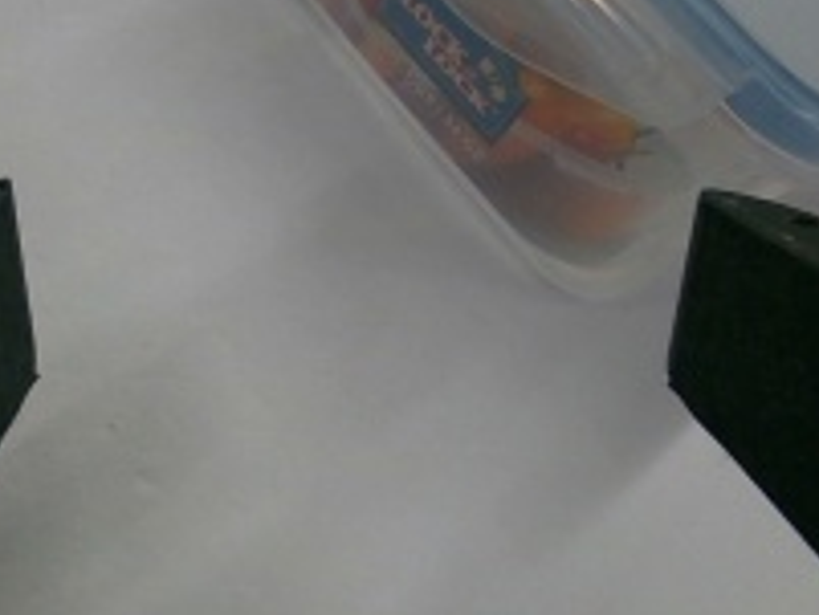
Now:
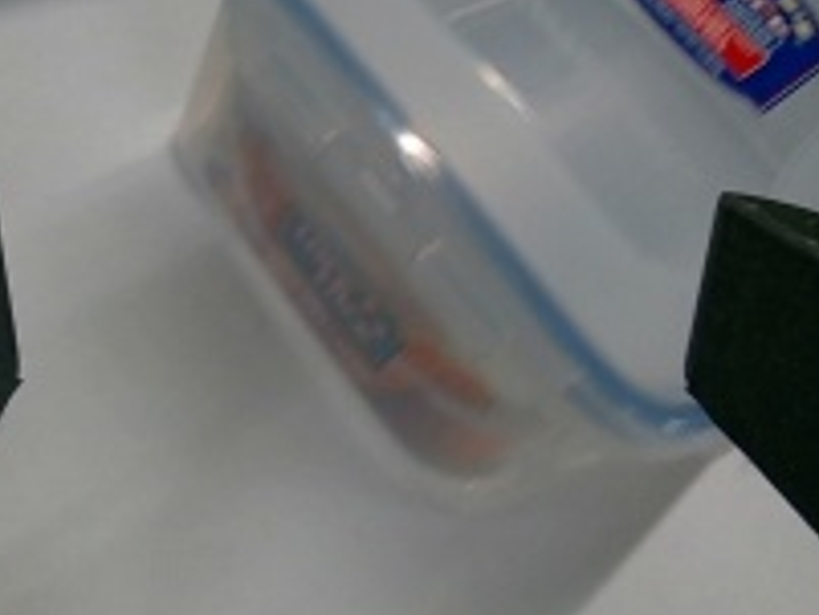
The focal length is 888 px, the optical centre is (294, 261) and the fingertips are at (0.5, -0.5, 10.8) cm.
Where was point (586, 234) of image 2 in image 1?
out of view
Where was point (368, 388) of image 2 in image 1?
[481, 170]
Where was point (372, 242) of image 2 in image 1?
out of view
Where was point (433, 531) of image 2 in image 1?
[555, 327]
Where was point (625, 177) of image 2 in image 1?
out of view
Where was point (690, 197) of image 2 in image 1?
out of view
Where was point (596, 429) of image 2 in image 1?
[771, 151]
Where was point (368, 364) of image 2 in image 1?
[482, 140]
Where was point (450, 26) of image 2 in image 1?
out of view
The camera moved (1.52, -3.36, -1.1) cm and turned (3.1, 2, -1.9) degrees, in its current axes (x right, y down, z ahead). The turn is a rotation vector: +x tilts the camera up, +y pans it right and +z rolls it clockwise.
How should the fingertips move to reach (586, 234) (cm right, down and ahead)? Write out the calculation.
In image 1: out of view, so can't triangulate
Depth by eye ≈ 14.3 cm
Right of the camera = (x − centre x) × depth ÷ focal length = (586 − 294) × 14.3 ÷ 888 = 4.7 cm
Down from the camera = (y − centre y) × depth ÷ focal length = (234 − 261) × 14.3 ÷ 888 = -0.4 cm
Offset = (right, down, depth) − fingertips = (4.7, -0.4, 14.3) − (0.5, -0.5, 10.8) = (4.2, 0.1, 3.5) cm
Between the fingers? no
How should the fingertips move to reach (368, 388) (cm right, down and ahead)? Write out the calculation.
In image 1: (481, 170)
Lens distortion: small
With the camera's turn undone = (481, 170) rotated by (-3.1, -2, 1.9) degrees = (450, 224)
Parallax in y = 224 − 388 = -164 px
Pixels from centre = 224 − 261 = -37 px
Depth = (focal length × move down − pixels from centre × move ahead) ÷ parallax = (888 × (-3.36) − (-37) × (-1.1)) ÷ (-164) = (-2983.68 − 40.7) ÷ (-164) = -3024.38 ÷ (-164) = 18.4 cm
Right of the camera = (x − centre x) × depth ÷ focal length = (368 − 294) × 18.4 ÷ 888 = 1.5 cm
Down from the camera = (y − centre y) × depth ÷ focal length = (388 − 261) × 18.4 ÷ 888 = 2.6 cm
Offset = (right, down, depth) − fingertips = (1.5, 2.6, 18.4) − (0.5, -0.5, 10.8) = (1.0, 3.1, 7.6) cm
Between the fingers? no
